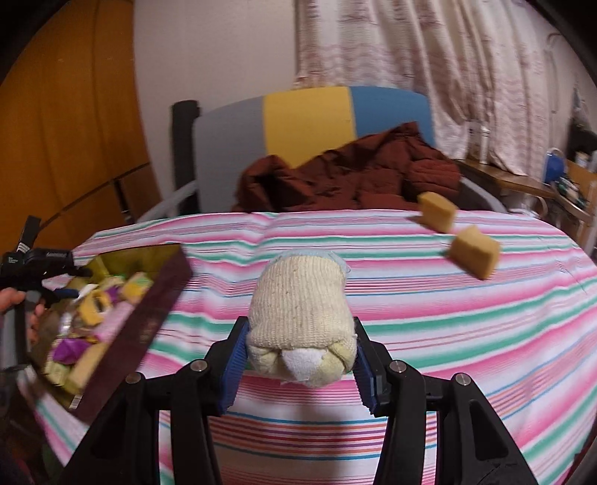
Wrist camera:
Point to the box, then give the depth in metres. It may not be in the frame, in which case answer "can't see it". (149, 321), 0.22m
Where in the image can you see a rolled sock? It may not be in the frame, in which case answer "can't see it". (300, 310)
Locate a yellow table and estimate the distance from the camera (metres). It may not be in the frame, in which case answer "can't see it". can't see it
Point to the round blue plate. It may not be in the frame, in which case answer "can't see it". can't see it
